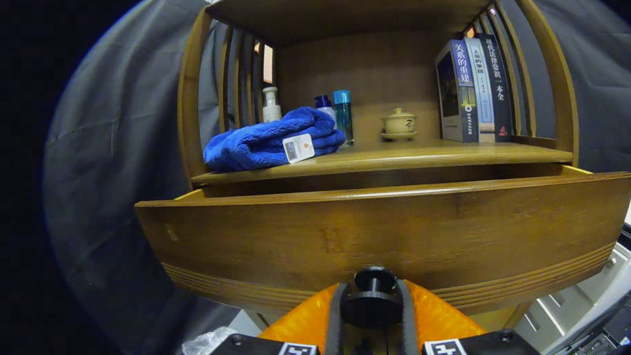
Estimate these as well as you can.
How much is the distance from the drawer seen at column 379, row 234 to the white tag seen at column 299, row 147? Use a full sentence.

As the crow flies, the drawer seen at column 379, row 234 to the white tag seen at column 299, row 147 is 20.2 cm.

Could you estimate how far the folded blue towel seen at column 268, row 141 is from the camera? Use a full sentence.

The scene depth at the folded blue towel seen at column 268, row 141 is 28.0 cm.

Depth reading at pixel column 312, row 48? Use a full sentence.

Measured from the camera, pixel column 312, row 48 is 58.7 cm away.

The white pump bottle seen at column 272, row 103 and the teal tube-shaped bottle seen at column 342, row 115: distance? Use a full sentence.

From the white pump bottle seen at column 272, row 103 to the teal tube-shaped bottle seen at column 342, row 115 it is 18.1 cm.

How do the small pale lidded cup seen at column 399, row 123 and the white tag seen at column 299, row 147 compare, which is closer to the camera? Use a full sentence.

Comparing the small pale lidded cup seen at column 399, row 123 with the white tag seen at column 299, row 147, the nearer to the camera is the white tag.

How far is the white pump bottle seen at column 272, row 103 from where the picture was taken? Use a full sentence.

The depth of the white pump bottle seen at column 272, row 103 is 54.0 cm.

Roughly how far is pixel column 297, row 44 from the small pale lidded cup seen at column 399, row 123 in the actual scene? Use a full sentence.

A straight line from pixel column 297, row 44 to the small pale lidded cup seen at column 399, row 123 would be 44.6 cm long.

